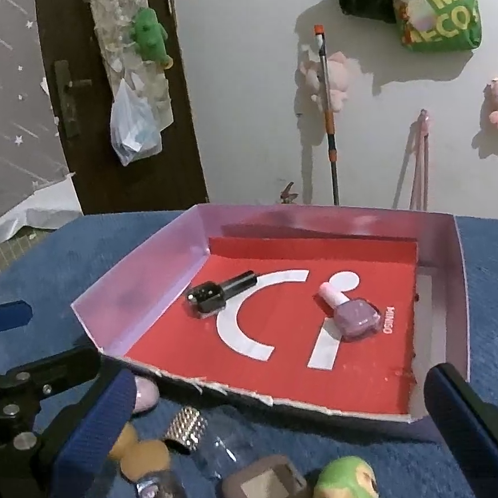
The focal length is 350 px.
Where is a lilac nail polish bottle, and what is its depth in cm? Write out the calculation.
Position in the image: (355, 317)
Endpoints: (333, 316), (364, 300)
Apparent span = sqrt((364 - 333)^2 + (316 - 300)^2) = 35 px
Real span ≈ 3.2 cm
Distance = focal length * real span / apparent span = 350 * 3.2 / 35 = 32.0 cm
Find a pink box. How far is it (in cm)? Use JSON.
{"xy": [120, 307], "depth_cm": 33.2}
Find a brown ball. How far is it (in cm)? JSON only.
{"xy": [149, 456], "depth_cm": 20.0}
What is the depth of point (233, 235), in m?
0.440
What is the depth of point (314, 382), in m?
0.262
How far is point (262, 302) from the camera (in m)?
0.364
